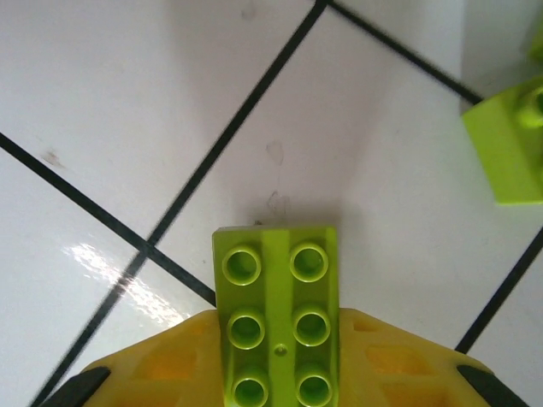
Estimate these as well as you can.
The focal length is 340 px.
Prompt: How long would a straight line from the green brick seen at [275, 280] to the surface at [336, 123] be in inches? Return JSON.
Response: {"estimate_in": 2.2}

Prompt: Could you figure out which of the surface at [349, 339] and the surface at [521, 221] is farther away? Return JSON.
Response: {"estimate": "surface at [521, 221]"}

Prompt: The surface at [221, 187] is further than the green brick seen at [275, 280] by how much in inches? Return JSON.
Response: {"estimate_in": 1.2}

Prompt: How far does the surface at [35, 103] lie from the point of view of this shot in inches? Return JSON.
Response: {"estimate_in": 4.4}

Prompt: At what distance from the camera does the surface at [277, 150] appear in inches? Return JSON.
Response: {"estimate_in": 4.3}

Prompt: From the camera's point of view, is the surface at [336, 123] more than 5 inches away? Return JSON.
Response: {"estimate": false}

Prompt: What's the distance from my viewpoint to the surface at [295, 62] in inches? Return JSON.
Response: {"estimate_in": 4.3}

